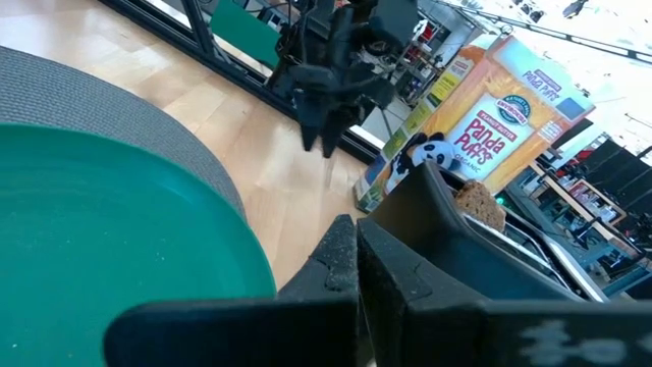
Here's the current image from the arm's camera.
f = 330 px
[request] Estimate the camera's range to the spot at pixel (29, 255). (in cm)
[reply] The depth is 20.0 centimeters.
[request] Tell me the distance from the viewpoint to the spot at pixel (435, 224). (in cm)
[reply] The depth is 24.6 centimeters.
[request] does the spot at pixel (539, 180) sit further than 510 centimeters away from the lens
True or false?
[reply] false
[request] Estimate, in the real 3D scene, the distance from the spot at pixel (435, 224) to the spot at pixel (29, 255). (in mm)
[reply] approx 267 millimeters
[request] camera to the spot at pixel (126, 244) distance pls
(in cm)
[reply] The spot at pixel (126, 244) sits about 24.1 centimeters away.
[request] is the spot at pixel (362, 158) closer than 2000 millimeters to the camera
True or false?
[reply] true
